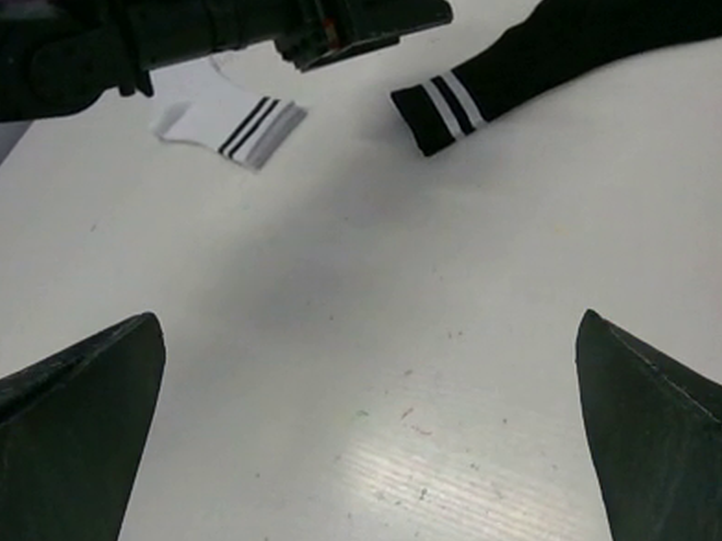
For this image, determine the depth of pixel x=194, y=475. In inches, please. Answer in JSON.
Answer:
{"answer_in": 19.5}
Which one is more in the foreground, pixel x=118, y=505 or pixel x=264, y=207? Answer in JSON.
Answer:
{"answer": "pixel x=118, y=505"}
How far off is pixel x=625, y=479 from whoever took this picture? In inches, please. Answer in JSON.
Answer:
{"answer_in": 4.5}
Pick the nearer of pixel x=321, y=127 and pixel x=376, y=223. Answer in JSON.
Answer:
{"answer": "pixel x=376, y=223"}
Find the distance between pixel x=255, y=245 and the camera. In inches, please. Answer in JSON.
Answer:
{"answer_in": 23.1}
What distance is there between pixel x=118, y=505 and pixel x=264, y=207? In inches, please. Answer in JSON.
Answer:
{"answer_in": 19.2}
I need the actual distance from pixel x=625, y=479 to pixel x=321, y=127, not the on-screen one. In inches, please. Answer in JSON.
Answer:
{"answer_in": 21.4}
